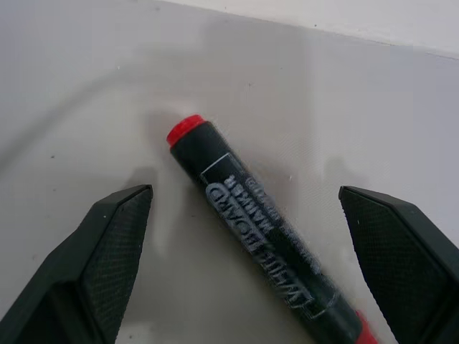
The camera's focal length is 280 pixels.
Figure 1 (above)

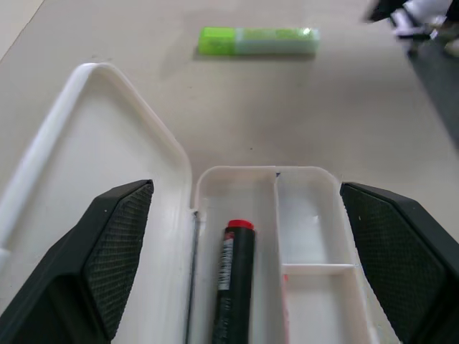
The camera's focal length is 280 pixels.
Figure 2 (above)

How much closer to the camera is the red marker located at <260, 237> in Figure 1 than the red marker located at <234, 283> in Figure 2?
2.3 inches.

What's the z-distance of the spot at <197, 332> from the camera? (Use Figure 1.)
About 3.7 inches.

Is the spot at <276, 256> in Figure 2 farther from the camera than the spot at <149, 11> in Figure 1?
Yes.

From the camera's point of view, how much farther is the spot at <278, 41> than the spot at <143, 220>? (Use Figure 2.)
About 6.9 inches.

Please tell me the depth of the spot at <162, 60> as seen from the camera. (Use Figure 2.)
About 11.1 inches.

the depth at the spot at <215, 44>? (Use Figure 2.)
About 10.9 inches.

